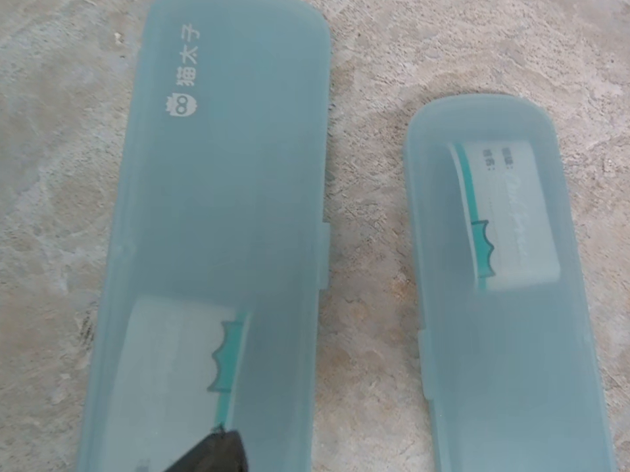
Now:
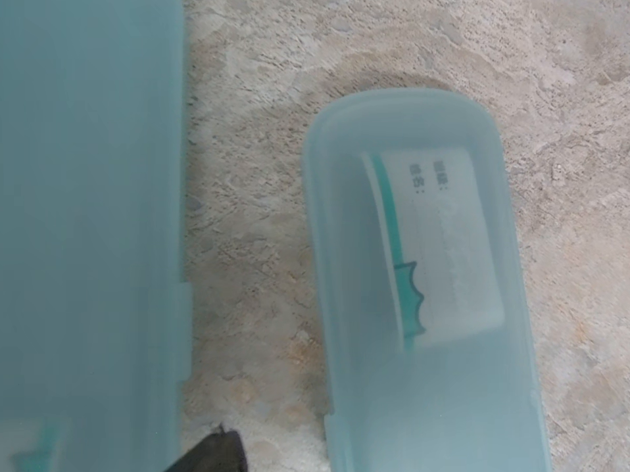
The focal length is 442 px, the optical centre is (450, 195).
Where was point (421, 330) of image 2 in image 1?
[492, 274]
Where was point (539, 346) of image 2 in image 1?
[594, 309]
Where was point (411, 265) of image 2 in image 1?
[484, 223]
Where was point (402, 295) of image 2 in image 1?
[477, 245]
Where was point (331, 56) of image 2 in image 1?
[425, 75]
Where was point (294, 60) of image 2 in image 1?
[399, 79]
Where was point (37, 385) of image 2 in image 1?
[238, 280]
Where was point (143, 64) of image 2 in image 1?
[307, 79]
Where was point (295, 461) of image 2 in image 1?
[394, 371]
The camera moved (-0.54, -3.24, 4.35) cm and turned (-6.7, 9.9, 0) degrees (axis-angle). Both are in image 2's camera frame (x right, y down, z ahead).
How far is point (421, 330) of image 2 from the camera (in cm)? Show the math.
Match in image 1: (492, 274)
Lens distortion: small, but non-square pixels can throw off triangulation
Depth ≈ 14.5 cm
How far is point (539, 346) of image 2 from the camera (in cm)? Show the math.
Match in image 1: (594, 309)
Lens distortion: small, but non-square pixels can throw off triangulation
Depth ≈ 18.2 cm
